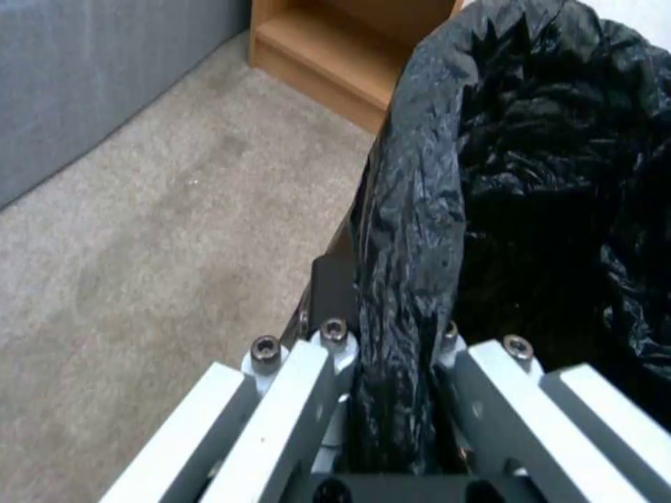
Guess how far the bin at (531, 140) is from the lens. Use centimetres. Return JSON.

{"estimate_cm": 17.6}

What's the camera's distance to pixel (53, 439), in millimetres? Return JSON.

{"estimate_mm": 321}

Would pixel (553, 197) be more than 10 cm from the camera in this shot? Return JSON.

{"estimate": true}

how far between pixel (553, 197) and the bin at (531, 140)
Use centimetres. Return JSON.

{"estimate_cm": 3.1}

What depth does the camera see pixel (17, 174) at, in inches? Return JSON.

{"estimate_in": 16.8}

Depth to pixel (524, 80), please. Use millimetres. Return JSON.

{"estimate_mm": 158}

